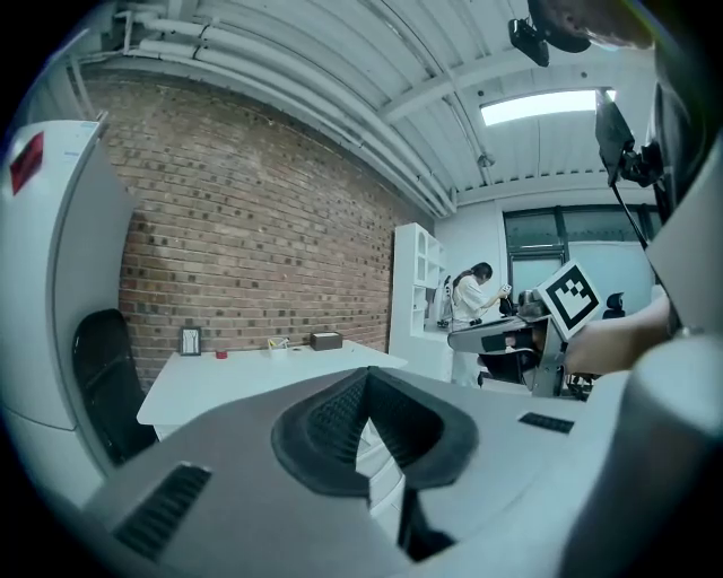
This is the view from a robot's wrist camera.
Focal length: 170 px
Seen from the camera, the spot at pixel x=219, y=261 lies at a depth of 76.7 centimetres.
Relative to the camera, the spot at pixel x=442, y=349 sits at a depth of 133.5 centimetres.
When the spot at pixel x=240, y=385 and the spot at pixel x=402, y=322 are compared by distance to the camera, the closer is the spot at pixel x=240, y=385.
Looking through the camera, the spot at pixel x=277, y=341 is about 90.7 centimetres away.
